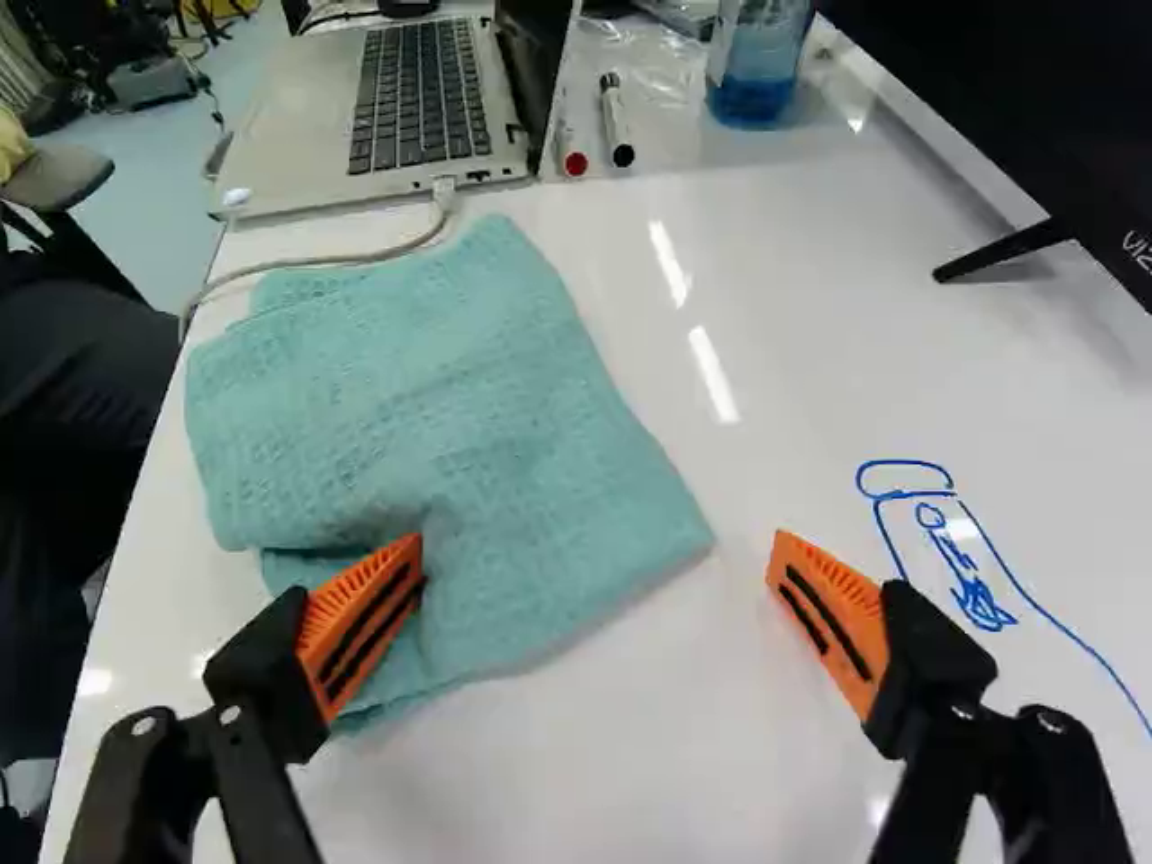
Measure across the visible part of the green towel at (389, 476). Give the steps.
Physical size: about 16.4 cm
Endpoints: (261, 554), (597, 351)
Size in the image = sqrt((597 - 261)^2 + (554 - 351)^2) = 393 px
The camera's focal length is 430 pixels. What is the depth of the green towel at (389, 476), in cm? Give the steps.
Depth = focal length * physical size / size in the image = 430 * 16.4 / 393 = 17.9 cm
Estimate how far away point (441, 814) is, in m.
0.139
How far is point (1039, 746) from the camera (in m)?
0.088
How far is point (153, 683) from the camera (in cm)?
15.9
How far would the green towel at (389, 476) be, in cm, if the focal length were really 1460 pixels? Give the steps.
Depth = focal length * physical size / size in the image = 1460 * 16.4 / 393 = 60.9 cm
